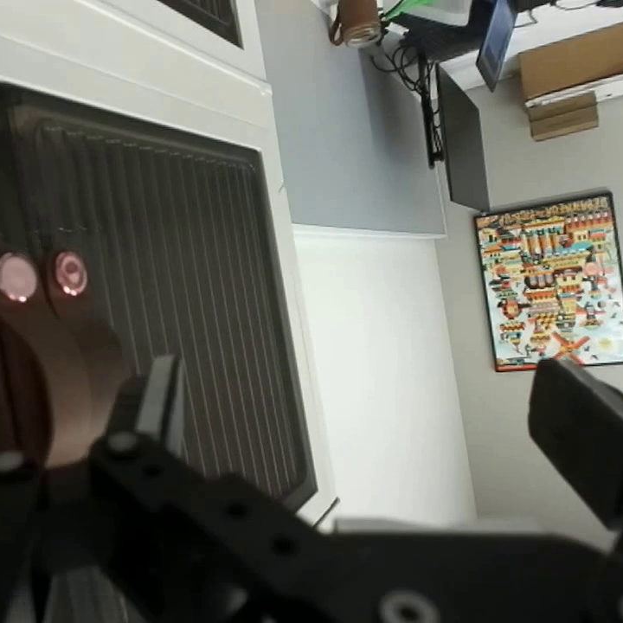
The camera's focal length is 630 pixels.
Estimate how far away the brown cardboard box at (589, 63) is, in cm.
208.2
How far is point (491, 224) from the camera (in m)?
2.502
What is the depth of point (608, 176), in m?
2.303
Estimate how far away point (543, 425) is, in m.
0.154
